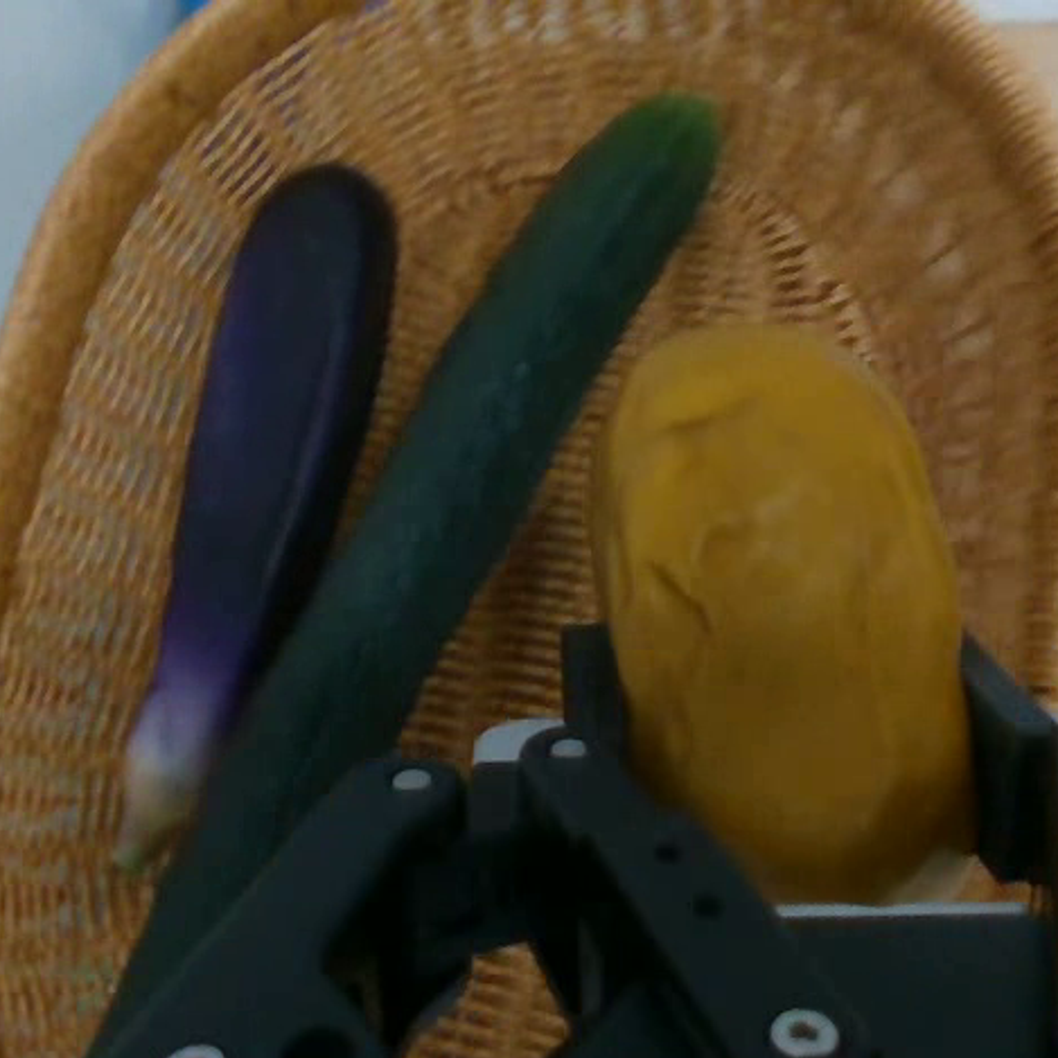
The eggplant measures 4.3cm across.
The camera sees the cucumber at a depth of 34.2cm.
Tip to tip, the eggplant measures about 18.9cm.
